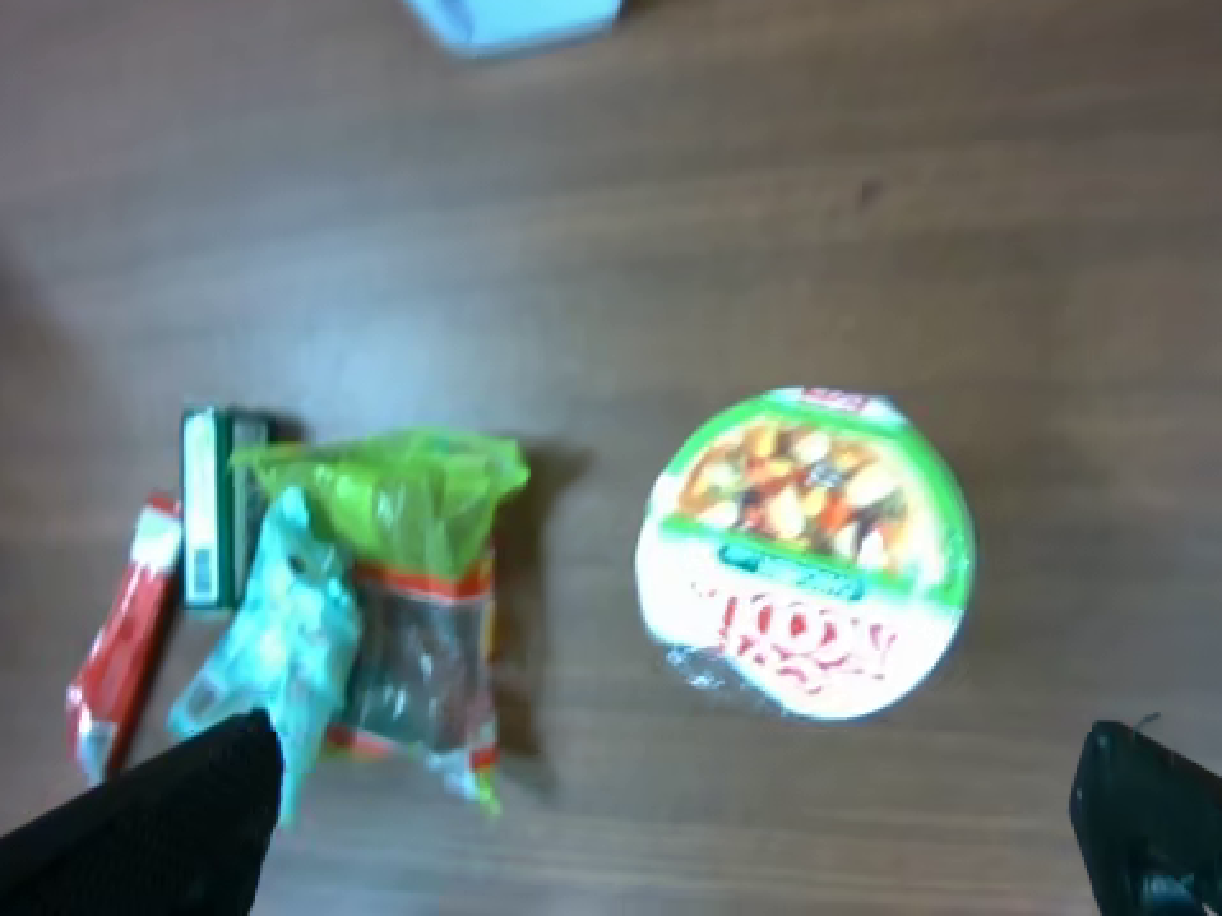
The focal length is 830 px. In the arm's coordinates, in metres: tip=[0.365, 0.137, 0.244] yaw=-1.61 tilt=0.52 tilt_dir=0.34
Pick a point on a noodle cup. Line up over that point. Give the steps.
Noodle cup: pixel (807, 547)
Spot straight below the gripper: (782, 600)
Offset right in the image ≈ 0.007 m
Offset up in the image ≈ 0.015 m
Image right, in the arm's axes = (cos(yaw), sin(yaw)) = (cos(-1.61), sin(-1.61)) = (-0.039, -0.999)
Image up, in the arm's axes = (-sin(yaw), cos(yaw)) = (0.999, -0.039)
Move = offset right × image right + offset up × image up = 0.007 × (-0.039, -0.999) + 0.015 × (0.999, -0.039) = (0.015, -0.008) m
Target = tip + move = (0.365, 0.137) + (0.015, -0.008) = (0.380, 0.129) m
Length of the move = √(0.015² + (-0.008)²) = 0.017 m
Lined up to begin with (within 0.02 m)? 0.017 < 0.02, so yes
